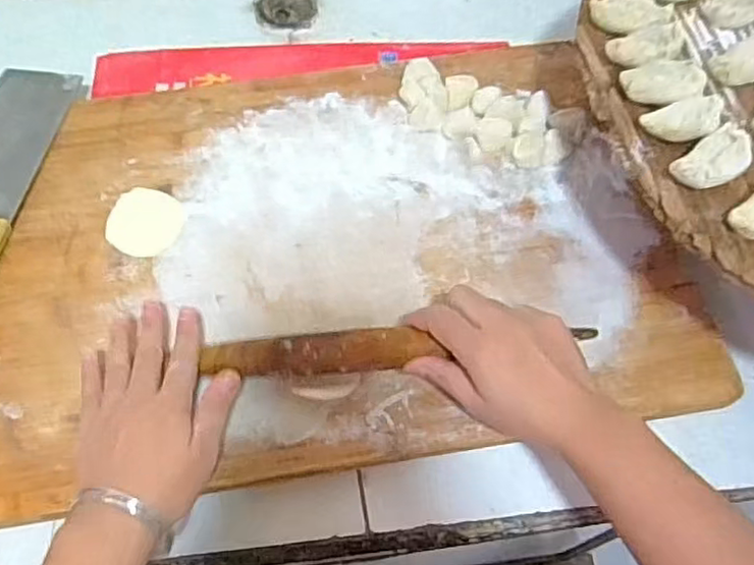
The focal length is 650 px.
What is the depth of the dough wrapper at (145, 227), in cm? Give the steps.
Edge pixels: (105, 223), (184, 223)
Actual size ≈ 6.4 cm
Size in pixels = 184 - 105 = 79 px
Depth = focal length × actual size / size in pixels = 650 × 6.4 / 79 = 52.7 cm
